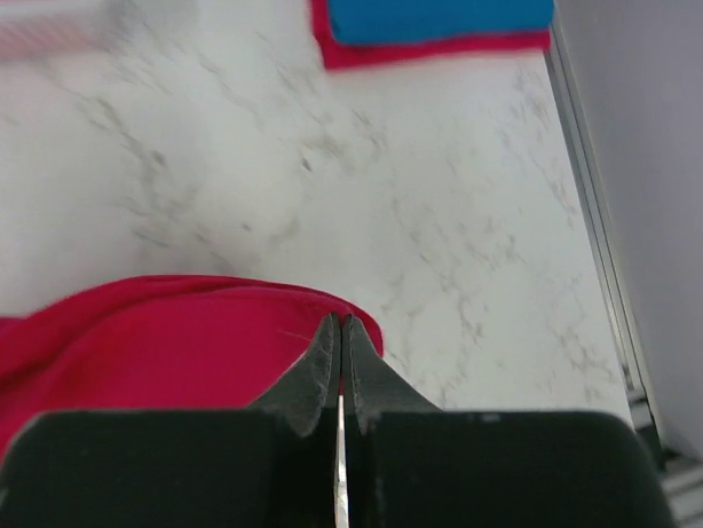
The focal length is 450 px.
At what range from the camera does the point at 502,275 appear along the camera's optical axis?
1.458 feet

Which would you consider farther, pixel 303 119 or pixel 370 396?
pixel 303 119

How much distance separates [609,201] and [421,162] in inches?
8.76

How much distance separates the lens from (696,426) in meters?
0.47

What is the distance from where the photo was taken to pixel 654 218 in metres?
0.47

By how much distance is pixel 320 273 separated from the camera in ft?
1.34

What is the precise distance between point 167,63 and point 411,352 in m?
0.34

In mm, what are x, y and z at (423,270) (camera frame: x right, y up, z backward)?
(68, -7, -429)

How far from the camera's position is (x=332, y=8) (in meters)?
0.38

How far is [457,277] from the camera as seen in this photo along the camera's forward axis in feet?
1.43

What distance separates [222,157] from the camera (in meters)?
0.40

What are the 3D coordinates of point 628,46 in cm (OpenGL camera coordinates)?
(28.4, 22.3, -45.8)

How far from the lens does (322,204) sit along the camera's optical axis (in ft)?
1.36

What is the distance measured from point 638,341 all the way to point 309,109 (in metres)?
0.43

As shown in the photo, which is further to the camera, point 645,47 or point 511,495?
point 645,47

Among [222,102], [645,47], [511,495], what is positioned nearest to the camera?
[511,495]

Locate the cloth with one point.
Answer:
(156, 346)

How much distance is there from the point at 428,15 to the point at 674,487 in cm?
52.7
